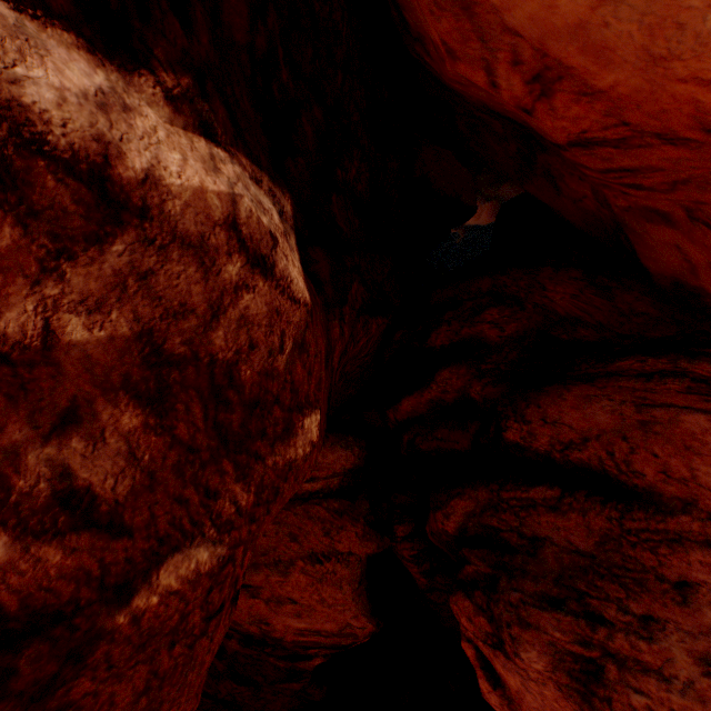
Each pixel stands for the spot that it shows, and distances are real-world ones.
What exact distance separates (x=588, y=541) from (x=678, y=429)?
6.78 feet

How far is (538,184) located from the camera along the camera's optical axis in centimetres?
718

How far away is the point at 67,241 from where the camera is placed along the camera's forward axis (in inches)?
91.4

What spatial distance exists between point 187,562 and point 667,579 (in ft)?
19.8

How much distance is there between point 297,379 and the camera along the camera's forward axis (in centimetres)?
468

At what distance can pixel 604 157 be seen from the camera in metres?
4.26

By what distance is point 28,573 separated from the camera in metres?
2.14

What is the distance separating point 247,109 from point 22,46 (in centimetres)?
269

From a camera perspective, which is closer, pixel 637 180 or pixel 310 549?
pixel 637 180

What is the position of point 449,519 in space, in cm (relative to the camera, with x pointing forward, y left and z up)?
(689, -182, -318)

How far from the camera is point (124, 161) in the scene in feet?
8.63

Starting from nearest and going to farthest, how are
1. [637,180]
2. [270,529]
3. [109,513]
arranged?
1. [109,513]
2. [637,180]
3. [270,529]

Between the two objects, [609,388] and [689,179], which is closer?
[689,179]

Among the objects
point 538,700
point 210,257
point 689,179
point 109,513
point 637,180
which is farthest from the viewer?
point 538,700

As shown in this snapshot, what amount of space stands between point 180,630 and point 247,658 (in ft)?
29.3

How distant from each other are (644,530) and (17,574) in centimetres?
667

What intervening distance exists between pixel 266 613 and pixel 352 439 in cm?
509

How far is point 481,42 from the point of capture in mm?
3812

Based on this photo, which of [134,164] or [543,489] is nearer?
[134,164]

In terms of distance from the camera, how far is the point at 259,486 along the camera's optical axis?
421cm

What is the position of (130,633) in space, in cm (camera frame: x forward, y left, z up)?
(289, 183, -226)

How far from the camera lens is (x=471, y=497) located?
6711 millimetres

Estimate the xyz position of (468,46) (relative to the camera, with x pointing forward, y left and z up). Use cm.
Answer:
(395, -125, 344)
